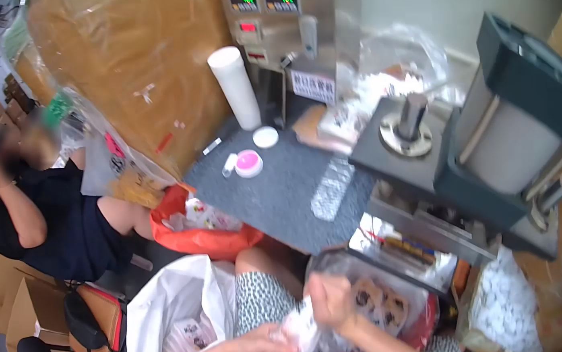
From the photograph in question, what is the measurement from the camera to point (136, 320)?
50.0 centimetres

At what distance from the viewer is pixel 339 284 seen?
0.294 metres

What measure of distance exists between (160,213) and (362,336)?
659 mm

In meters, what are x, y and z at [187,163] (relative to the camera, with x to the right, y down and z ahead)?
(-0.222, -0.034, 0.560)

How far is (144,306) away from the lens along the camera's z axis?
0.524m

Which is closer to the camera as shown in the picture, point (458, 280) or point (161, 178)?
point (458, 280)

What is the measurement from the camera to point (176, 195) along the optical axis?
0.785 meters

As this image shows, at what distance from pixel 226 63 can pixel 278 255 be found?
21.32 inches

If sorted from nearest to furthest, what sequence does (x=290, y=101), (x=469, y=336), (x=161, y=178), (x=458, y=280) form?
(x=469, y=336) < (x=458, y=280) < (x=161, y=178) < (x=290, y=101)

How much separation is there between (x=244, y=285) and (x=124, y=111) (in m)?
0.478

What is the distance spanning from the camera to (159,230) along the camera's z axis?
2.179 feet

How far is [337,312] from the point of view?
27.4cm

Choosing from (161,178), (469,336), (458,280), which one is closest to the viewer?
(469,336)

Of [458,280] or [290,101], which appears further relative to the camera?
[290,101]

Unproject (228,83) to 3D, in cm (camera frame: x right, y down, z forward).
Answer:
(-11.0, -19.6, 49.1)

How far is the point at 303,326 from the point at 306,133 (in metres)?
0.403

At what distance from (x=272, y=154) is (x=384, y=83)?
0.321m

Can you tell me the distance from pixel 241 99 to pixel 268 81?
3.56 inches

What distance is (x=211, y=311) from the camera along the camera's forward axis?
1.591ft

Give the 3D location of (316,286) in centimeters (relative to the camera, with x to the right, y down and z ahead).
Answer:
(4.4, 13.6, 28.4)

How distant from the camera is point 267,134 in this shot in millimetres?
578

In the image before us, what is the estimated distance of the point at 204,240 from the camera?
25.35 inches
